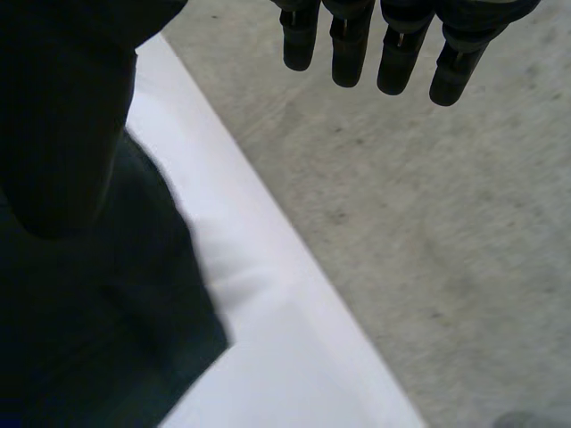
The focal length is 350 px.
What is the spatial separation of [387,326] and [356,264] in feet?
0.344

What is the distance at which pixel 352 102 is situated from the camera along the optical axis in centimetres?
55.0

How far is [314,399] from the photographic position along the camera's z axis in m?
0.296

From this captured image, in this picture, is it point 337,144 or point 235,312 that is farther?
point 337,144

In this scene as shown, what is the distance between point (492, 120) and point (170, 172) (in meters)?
0.436

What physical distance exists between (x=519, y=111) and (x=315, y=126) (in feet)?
0.941

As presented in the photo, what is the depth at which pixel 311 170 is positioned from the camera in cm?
57.2

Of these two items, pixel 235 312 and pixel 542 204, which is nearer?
pixel 235 312

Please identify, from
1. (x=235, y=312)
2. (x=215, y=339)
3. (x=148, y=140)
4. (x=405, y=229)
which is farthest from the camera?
(x=405, y=229)

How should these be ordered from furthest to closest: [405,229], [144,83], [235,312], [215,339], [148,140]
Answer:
[405,229]
[144,83]
[148,140]
[235,312]
[215,339]

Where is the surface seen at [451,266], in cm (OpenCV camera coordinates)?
(24.4, 7.9, 50.5)

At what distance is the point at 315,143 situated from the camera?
570 millimetres

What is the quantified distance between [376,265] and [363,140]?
19.4 cm

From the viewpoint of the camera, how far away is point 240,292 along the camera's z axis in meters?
0.305

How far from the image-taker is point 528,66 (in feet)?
1.548

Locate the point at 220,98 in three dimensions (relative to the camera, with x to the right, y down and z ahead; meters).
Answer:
(-0.110, -0.201, 0.625)

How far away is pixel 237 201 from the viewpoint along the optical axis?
0.439m

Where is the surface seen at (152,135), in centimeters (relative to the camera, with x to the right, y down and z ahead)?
(-13.0, -7.5, 34.9)

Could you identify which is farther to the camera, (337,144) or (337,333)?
(337,144)

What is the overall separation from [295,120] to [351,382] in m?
0.394

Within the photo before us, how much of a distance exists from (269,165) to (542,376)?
19.47 inches

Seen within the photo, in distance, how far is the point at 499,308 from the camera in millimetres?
485

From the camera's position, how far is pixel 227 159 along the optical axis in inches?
20.13
